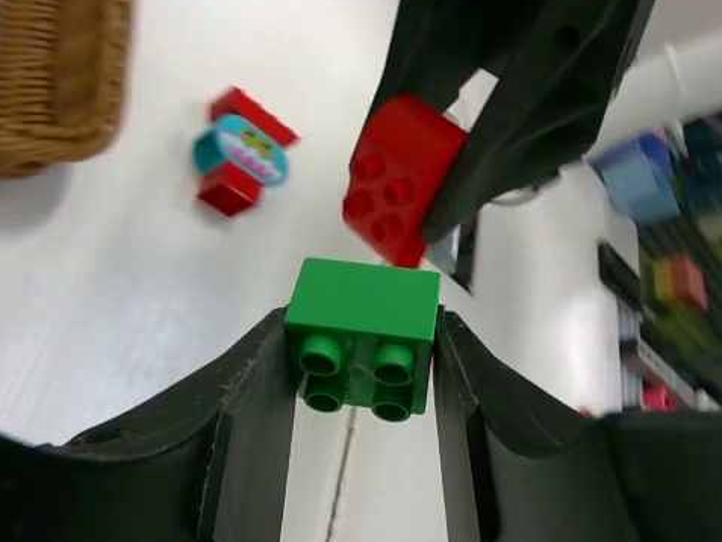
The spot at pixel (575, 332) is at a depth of 31 in.
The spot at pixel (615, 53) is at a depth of 7 in.
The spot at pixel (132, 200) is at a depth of 15 in.
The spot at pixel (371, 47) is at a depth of 24 in.
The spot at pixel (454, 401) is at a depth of 4 in.
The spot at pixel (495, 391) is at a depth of 4 in.
